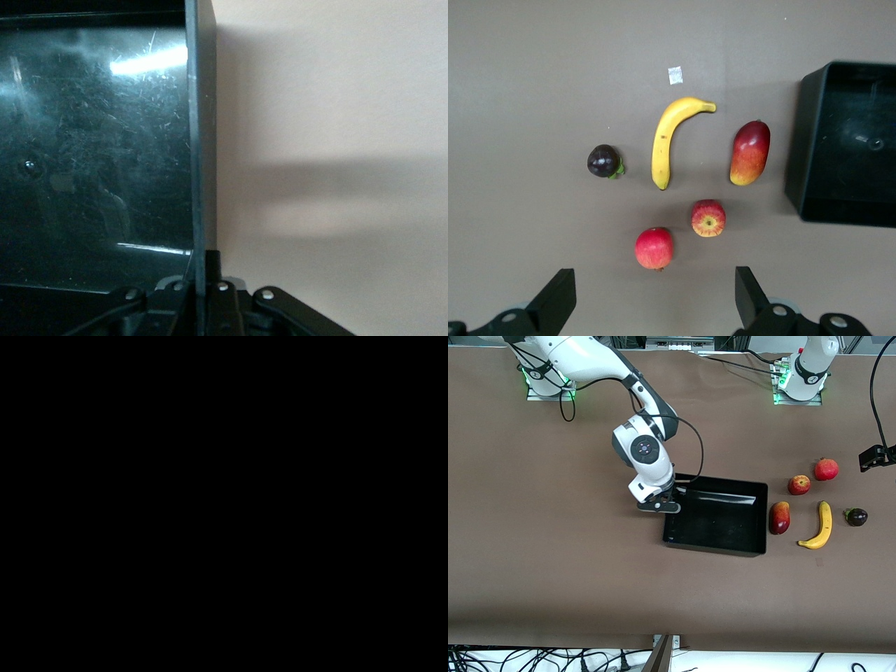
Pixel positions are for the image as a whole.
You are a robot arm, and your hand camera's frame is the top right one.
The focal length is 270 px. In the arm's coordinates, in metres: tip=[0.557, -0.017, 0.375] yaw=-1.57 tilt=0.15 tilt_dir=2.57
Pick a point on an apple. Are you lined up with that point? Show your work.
Apple: at (708, 217)
Where the gripper would land: (684, 161)
Gap right in the image ≈ 0.045 m
Gap up in the image ≈ -0.095 m
Image right, in the arm's axes = (cos(yaw), sin(yaw)) = (cos(-1.57), sin(-1.57)) = (0.001, -1.000)
Image up, in the arm's axes = (-sin(yaw), cos(yaw)) = (1.000, 0.001)
Move = gap right × image right + gap up × image up = 0.045 × (0.001, -1.000) + (-0.095) × (1.000, 0.001) = (-0.095, -0.045) m
Target = tip + move = (0.557, -0.017) + (-0.095, -0.045) = (0.462, -0.062) m
Distance to move = √((-0.095)² + (-0.045)²) = 0.105 m
Lined up (within 0.02 m)? 0.105 ≥ 0.02, so no
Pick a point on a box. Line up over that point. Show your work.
Box: at (812, 140)
Where the gripper would land: (684, 161)
Gap right in the image ≈ 0.201 m
Gap up in the image ≈ 0.049 m
Image right, in the arm's axes = (cos(yaw), sin(yaw)) = (cos(-1.57), sin(-1.57)) = (0.001, -1.000)
Image up, in the arm's axes = (-sin(yaw), cos(yaw)) = (1.000, 0.001)
Move = gap right × image right + gap up × image up = 0.201 × (0.001, -1.000) + 0.049 × (1.000, 0.001) = (0.049, -0.201) m
Target = tip + move = (0.557, -0.017) + (0.049, -0.201) = (0.606, -0.218) m
Distance to move = √(0.049² + (-0.201)²) = 0.207 m
Lined up already (within 0.02 m)? 0.207 ≥ 0.02, so no
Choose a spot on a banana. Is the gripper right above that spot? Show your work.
Banana: at (667, 140)
Where the gripper would land: (684, 161)
Gap right in the image ≈ -0.030 m
Gap up in the image ≈ 0.044 m
Image right, in the arm's axes = (cos(yaw), sin(yaw)) = (cos(-1.57), sin(-1.57)) = (0.001, -1.000)
Image up, in the arm's axes = (-sin(yaw), cos(yaw)) = (1.000, 0.001)
Move = gap right × image right + gap up × image up = -0.030 × (0.001, -1.000) + 0.044 × (1.000, 0.001) = (0.044, 0.030) m
Target = tip + move = (0.557, -0.017) + (0.044, 0.030) = (0.601, 0.013) m
Distance to move = √(0.044² + 0.030²) = 0.053 m
Lined up (within 0.02 m)? 0.053 ≥ 0.02, so no
